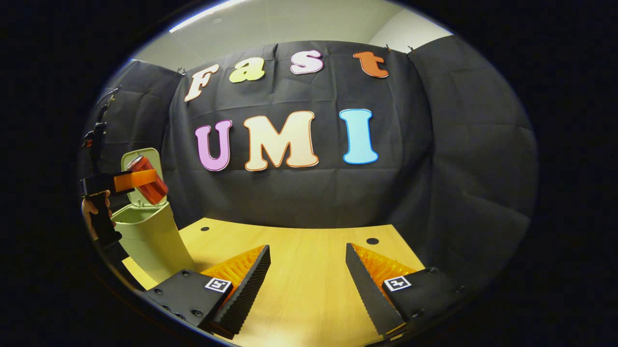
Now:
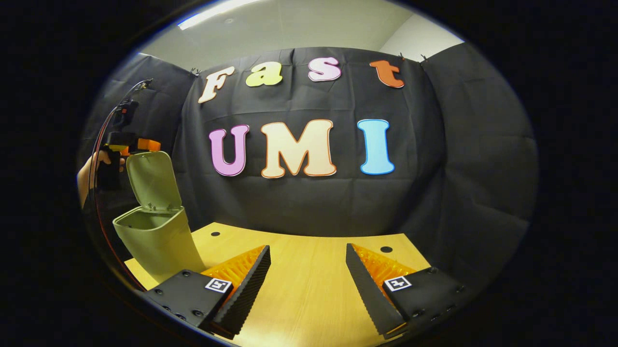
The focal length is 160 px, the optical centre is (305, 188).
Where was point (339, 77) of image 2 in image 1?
[321, 69]
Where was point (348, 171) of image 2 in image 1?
[331, 161]
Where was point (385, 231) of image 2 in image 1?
[371, 222]
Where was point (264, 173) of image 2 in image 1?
[248, 166]
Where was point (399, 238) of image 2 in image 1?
[386, 230]
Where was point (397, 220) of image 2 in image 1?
[384, 210]
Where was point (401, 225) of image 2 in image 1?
[388, 216]
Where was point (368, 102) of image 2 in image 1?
[350, 93]
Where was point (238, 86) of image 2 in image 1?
[222, 83]
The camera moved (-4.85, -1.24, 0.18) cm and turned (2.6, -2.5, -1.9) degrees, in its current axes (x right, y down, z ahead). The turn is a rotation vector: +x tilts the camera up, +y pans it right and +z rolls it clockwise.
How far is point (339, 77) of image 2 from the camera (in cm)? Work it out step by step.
Same point in image 1: (321, 69)
Lens distortion: too large to triangulate
Depth by eye ≈ 68.9 cm
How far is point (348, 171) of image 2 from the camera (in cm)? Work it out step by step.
Same point in image 1: (331, 161)
Lens distortion: small
With the camera's turn undone = (331, 161) rotated by (-2.6, 2.5, 1.9) degrees = (339, 169)
Shift in x = 339 − 348 = -9 px, too small to triangulate
Depth by eye ≈ 74.9 cm
